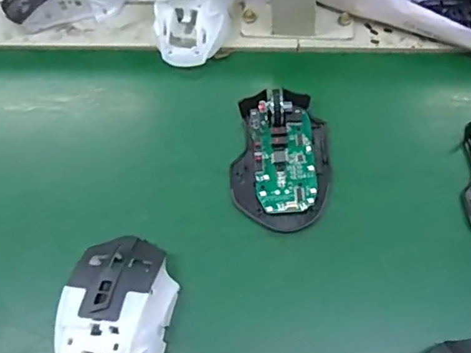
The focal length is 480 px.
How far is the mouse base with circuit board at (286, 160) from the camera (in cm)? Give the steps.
Edges: (280, 88), (280, 233)
Physical size ≈ 10.8 cm
Apparent size = 233 - 88 = 145 px
Depth = focal length * physical size / apparent size = 480 * 10.8 / 145 = 35.8 cm
